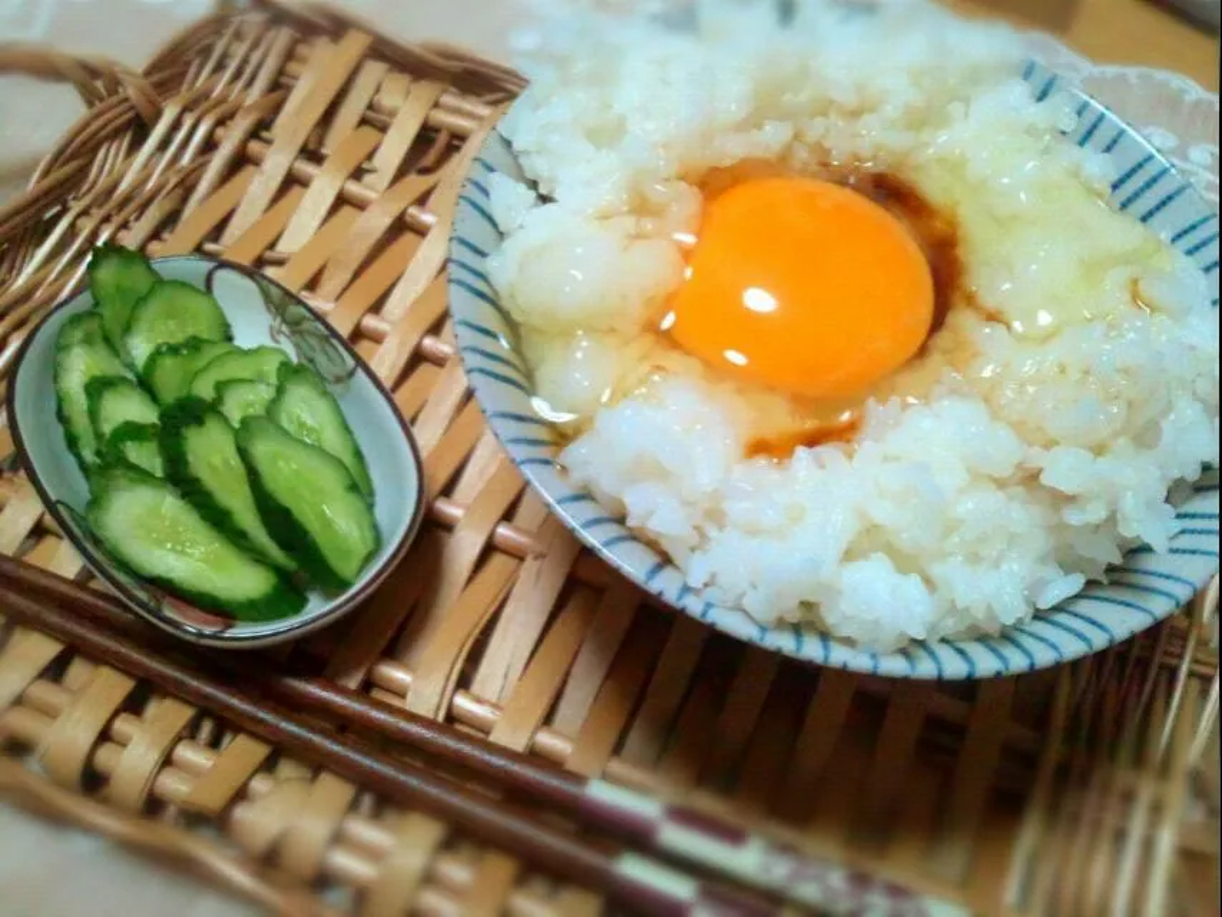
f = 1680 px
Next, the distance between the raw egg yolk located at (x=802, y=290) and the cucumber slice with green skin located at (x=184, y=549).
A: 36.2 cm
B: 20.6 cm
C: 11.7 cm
C
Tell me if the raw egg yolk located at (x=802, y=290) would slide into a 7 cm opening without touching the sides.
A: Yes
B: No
A
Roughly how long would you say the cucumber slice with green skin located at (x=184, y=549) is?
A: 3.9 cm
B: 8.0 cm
A
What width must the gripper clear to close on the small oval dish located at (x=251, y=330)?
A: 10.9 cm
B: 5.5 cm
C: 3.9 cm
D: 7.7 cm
D
